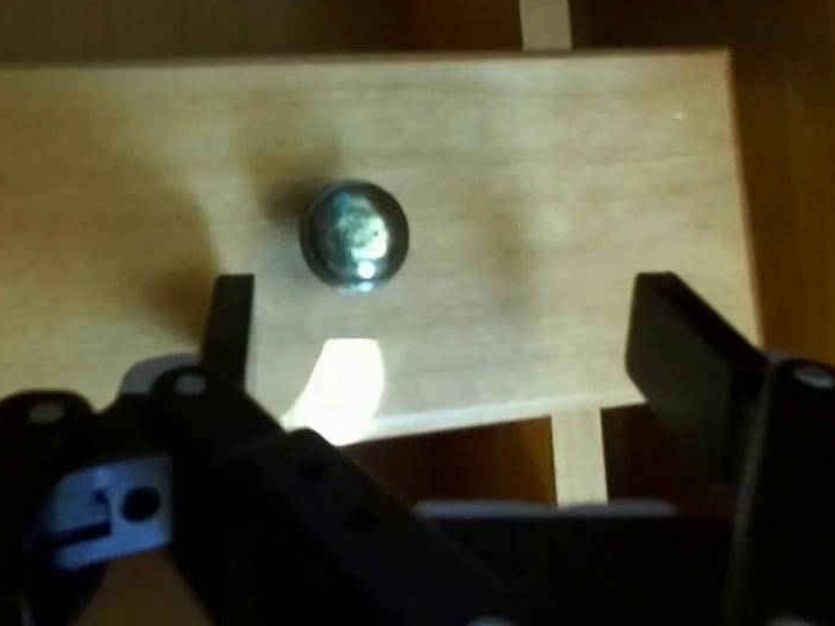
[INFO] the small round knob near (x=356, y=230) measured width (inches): 0.8
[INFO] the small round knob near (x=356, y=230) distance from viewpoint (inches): 6.6
